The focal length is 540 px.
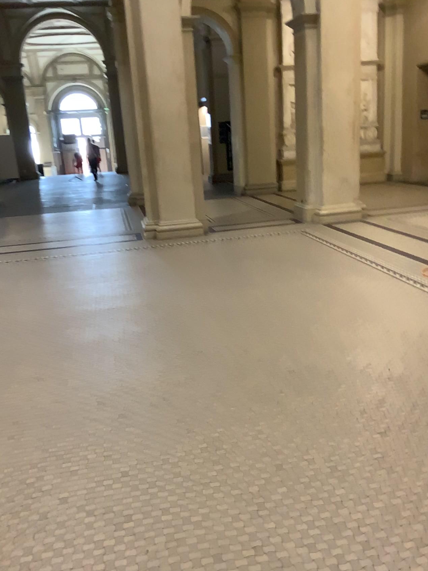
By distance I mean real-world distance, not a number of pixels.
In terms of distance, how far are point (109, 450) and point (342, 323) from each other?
2277mm

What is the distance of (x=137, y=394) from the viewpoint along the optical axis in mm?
3348

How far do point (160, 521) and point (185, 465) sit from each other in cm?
38

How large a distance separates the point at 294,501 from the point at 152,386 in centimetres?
138

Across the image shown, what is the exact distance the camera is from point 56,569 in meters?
2.03

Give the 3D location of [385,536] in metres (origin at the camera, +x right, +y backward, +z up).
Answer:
(0.66, -2.09, -0.96)

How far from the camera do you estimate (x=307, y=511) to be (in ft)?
7.35

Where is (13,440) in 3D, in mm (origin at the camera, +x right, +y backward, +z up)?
(-1078, -2915, -830)

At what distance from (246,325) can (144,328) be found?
2.75 feet

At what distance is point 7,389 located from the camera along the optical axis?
11.5ft

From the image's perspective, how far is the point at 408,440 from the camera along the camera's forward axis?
2.69 m

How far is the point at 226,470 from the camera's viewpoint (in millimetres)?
2538

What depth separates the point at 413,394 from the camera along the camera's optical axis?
10.3ft

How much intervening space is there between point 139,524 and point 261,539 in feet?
1.65

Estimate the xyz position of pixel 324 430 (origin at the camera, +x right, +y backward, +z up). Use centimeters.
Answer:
(58, -283, -75)

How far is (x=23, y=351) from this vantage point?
413 cm

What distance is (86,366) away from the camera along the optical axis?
12.5 ft
